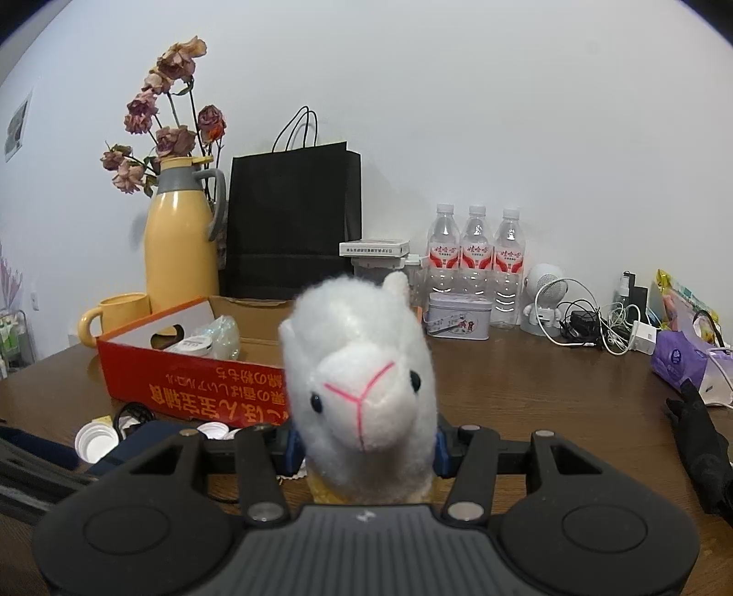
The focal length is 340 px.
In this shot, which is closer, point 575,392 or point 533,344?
point 575,392

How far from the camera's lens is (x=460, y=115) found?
56.4cm

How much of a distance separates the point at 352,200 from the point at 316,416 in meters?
0.549

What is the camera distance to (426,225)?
2.113 feet

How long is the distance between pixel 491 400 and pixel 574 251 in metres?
0.445

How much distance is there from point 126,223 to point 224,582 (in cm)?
109.2

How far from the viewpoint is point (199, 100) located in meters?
0.652

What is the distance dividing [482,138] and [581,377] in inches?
18.89

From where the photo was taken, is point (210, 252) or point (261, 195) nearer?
point (210, 252)

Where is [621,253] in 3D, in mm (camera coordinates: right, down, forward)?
(538, -163, 561)

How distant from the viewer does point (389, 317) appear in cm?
9.5

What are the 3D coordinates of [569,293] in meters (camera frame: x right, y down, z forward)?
(0.405, -0.074, 0.596)

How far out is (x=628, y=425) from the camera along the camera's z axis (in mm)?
272

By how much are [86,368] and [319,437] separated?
1.607 ft

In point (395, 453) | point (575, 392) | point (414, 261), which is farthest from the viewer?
point (414, 261)

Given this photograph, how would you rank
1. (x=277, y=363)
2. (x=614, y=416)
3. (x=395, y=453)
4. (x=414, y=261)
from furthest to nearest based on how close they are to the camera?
(x=414, y=261) > (x=277, y=363) > (x=614, y=416) > (x=395, y=453)

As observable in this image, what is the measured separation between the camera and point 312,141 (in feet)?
2.096

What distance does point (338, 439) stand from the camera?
87 mm

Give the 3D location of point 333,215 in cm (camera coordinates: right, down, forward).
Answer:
(-5.8, -19.6, 55.9)

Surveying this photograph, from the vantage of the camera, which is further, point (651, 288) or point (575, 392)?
point (651, 288)

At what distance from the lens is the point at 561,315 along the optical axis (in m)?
0.592

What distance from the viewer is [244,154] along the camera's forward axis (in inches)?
26.53

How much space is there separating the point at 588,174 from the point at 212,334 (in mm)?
733
